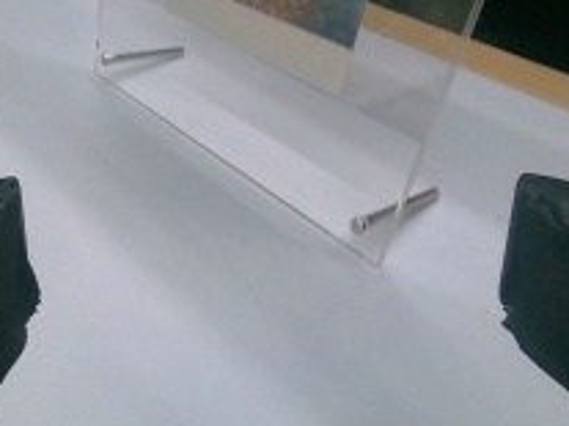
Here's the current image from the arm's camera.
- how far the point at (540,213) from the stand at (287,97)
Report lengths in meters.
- About 0.225 meters.
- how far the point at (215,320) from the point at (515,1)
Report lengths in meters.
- About 1.860 meters.
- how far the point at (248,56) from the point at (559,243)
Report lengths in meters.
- About 0.244 meters.
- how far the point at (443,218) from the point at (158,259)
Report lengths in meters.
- About 0.146 meters.
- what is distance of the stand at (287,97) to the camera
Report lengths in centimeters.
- About 30.4 centimeters.
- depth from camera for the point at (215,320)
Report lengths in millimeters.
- About 247 millimeters.
